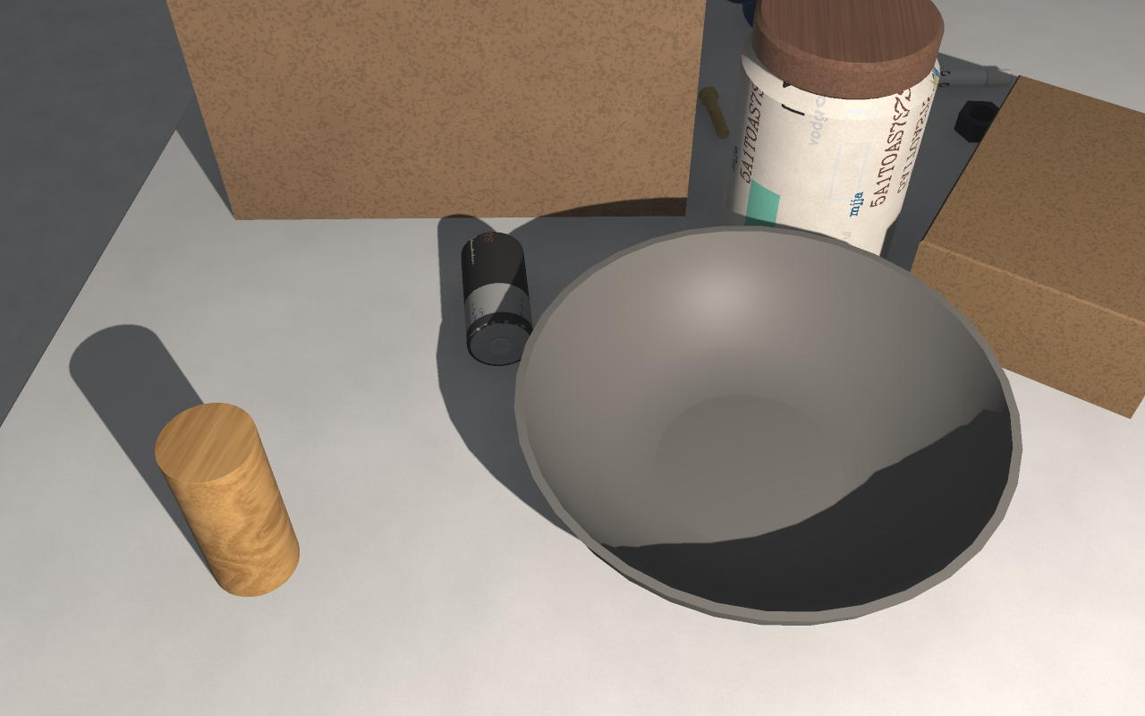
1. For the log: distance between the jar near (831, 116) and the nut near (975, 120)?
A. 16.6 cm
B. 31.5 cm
A
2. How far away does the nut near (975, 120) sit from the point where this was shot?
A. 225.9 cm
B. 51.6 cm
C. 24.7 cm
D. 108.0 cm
B
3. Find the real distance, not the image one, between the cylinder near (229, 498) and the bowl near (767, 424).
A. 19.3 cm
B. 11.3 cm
A
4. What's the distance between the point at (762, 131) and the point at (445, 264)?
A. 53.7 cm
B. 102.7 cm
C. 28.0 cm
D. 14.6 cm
D
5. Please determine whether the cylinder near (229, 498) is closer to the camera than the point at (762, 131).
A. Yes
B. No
A
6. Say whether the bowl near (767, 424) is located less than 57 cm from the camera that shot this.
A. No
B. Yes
B
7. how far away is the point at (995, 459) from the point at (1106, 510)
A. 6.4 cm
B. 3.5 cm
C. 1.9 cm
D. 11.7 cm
A
